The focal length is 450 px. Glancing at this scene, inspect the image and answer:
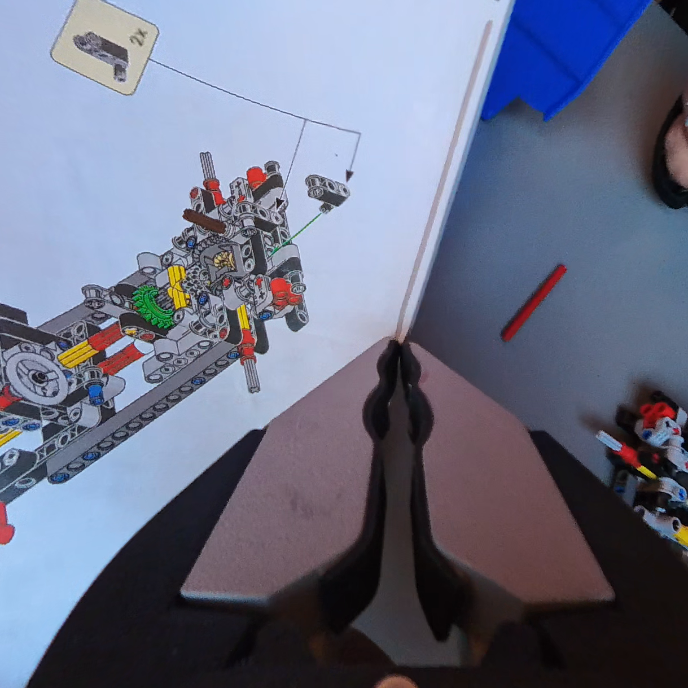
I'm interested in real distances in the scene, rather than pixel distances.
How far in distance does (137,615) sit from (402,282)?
13.1cm

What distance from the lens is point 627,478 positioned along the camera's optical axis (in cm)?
21.7

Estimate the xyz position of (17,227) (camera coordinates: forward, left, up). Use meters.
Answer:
(0.153, 0.095, 0.033)

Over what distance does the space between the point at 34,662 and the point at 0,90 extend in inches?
6.58

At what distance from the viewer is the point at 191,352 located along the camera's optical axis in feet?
0.53

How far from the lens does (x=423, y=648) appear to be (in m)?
0.17

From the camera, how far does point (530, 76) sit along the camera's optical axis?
21.1 centimetres

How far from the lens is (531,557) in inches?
2.51

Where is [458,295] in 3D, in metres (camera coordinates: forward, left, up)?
(0.214, -0.055, 0.022)

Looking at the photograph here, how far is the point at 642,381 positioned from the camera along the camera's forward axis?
249mm

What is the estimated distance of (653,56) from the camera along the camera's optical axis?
0.33 metres

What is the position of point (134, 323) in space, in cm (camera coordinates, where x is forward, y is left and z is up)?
(15.7, 6.6, 0.5)

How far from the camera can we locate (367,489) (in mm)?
80

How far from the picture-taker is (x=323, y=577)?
2.55 inches

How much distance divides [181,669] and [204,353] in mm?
116

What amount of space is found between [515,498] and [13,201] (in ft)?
0.54
